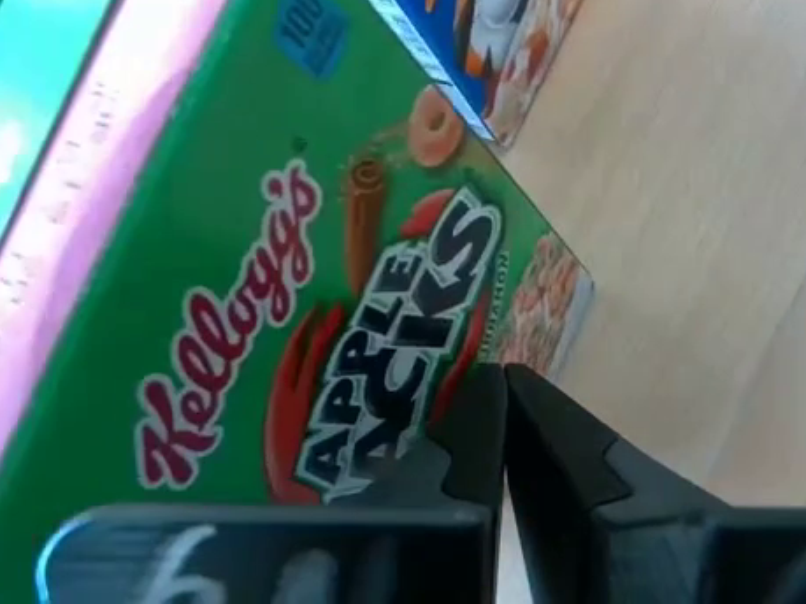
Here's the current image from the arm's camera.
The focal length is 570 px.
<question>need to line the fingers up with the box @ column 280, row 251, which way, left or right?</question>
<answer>Pretty sure it's left.</answer>
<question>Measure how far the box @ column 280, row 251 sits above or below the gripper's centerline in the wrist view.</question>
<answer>Should be 0.038 m up.</answer>
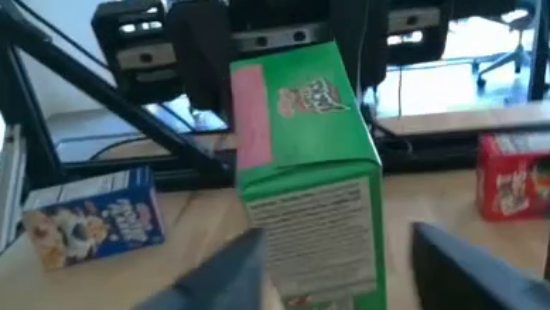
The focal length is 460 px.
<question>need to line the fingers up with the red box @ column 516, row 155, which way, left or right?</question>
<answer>Pretty sure it's right.</answer>
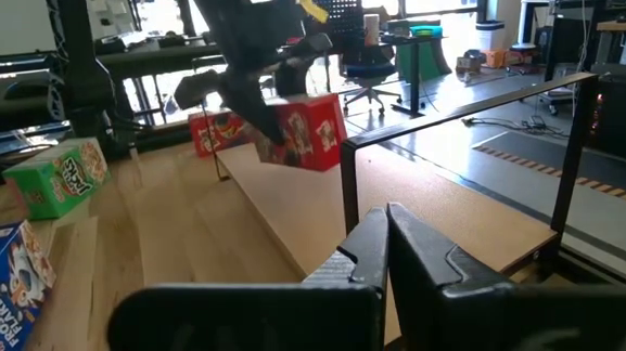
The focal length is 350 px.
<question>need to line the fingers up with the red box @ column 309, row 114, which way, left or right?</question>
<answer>Pretty sure it's left.</answer>
